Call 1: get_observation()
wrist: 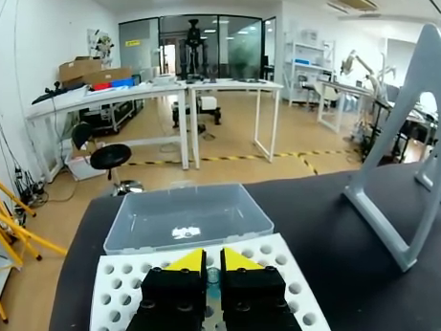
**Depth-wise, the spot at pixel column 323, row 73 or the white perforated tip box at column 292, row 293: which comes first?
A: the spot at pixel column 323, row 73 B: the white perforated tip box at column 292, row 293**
B: the white perforated tip box at column 292, row 293

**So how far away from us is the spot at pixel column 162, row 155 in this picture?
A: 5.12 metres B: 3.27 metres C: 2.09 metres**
C: 2.09 metres

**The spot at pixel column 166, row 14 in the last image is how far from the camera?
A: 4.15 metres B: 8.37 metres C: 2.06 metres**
A: 4.15 metres

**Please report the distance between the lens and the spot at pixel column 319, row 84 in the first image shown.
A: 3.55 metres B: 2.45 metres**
A: 3.55 metres

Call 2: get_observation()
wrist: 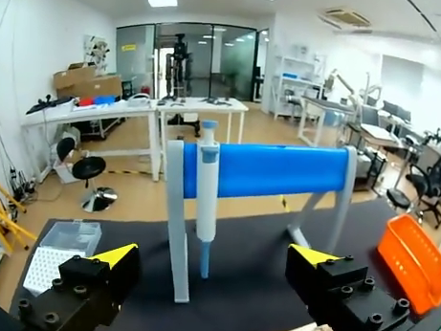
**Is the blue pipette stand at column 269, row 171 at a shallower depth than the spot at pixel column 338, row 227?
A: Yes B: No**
A: Yes

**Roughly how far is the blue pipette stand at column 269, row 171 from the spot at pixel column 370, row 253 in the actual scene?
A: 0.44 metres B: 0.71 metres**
A: 0.44 metres

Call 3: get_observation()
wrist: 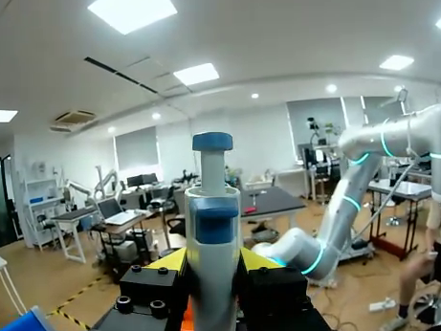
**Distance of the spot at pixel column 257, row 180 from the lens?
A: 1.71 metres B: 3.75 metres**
B: 3.75 metres

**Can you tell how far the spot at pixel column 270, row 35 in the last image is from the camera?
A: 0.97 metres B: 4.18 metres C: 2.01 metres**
C: 2.01 metres

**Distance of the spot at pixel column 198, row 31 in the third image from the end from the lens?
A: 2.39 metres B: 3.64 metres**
A: 2.39 metres

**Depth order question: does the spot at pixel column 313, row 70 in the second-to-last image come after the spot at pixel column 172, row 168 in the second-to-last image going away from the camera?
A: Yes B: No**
A: Yes

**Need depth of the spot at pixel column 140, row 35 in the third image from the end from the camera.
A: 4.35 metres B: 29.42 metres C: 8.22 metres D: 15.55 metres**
A: 4.35 metres

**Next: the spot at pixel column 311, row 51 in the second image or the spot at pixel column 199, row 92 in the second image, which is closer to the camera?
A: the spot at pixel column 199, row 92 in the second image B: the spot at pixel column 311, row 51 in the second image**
B: the spot at pixel column 311, row 51 in the second image

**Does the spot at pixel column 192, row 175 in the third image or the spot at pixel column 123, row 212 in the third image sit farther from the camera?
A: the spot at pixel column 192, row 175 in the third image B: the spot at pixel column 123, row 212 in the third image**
A: the spot at pixel column 192, row 175 in the third image

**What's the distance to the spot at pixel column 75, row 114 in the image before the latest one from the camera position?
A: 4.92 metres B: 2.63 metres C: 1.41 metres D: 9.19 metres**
C: 1.41 metres

